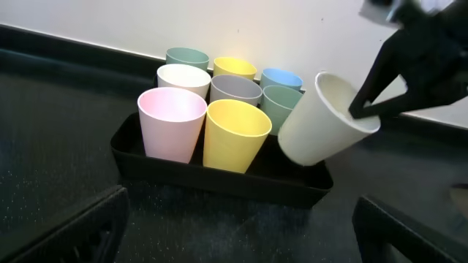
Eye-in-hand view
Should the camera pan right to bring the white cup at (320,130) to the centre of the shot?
Yes
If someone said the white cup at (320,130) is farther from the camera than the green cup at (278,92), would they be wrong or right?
Wrong
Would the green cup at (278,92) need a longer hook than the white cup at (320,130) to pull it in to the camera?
Yes
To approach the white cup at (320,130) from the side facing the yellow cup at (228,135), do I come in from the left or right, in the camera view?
Left
